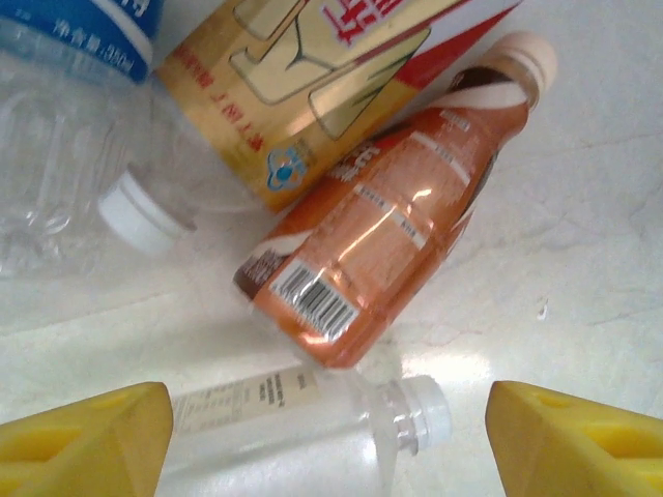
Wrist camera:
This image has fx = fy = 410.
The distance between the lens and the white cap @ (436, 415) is 17.2 centimetres.
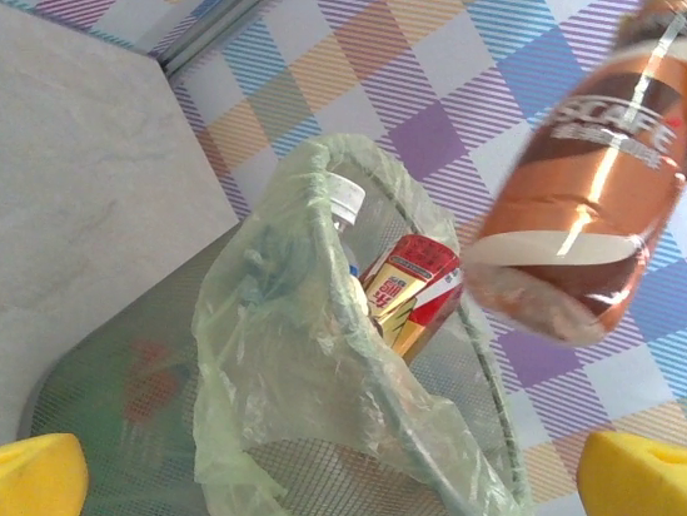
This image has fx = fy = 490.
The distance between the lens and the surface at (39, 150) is 47.5 centimetres.
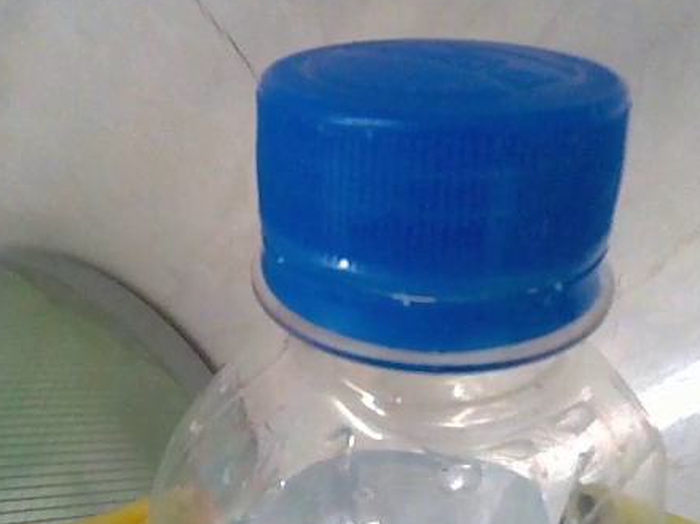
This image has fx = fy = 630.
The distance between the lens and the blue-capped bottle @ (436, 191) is 6.5 centimetres.
